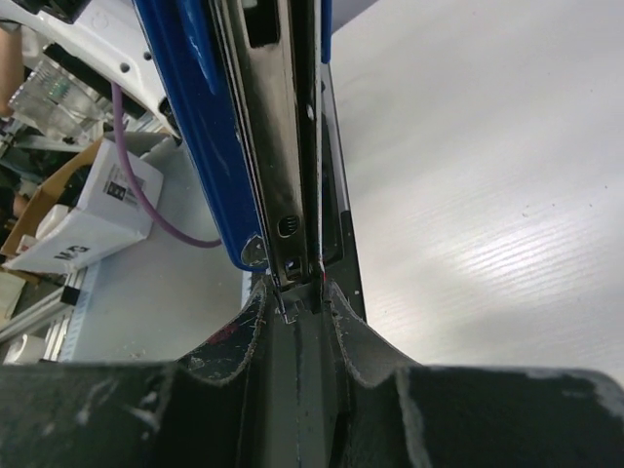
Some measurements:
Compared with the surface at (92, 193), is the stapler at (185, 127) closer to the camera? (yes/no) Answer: Yes
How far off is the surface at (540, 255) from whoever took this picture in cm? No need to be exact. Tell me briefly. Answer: Estimated at 23 centimeters.
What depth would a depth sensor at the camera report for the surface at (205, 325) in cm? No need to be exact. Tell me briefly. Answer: Looks like 39 centimeters.
